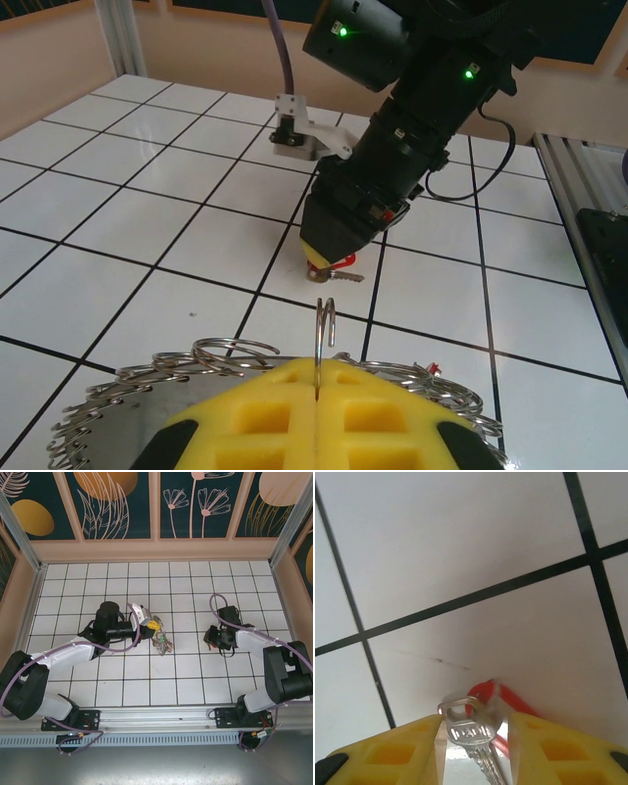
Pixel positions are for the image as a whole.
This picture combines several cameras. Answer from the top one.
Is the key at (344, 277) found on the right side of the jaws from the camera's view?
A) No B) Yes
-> B)
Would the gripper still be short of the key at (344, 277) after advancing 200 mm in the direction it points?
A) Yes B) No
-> A)
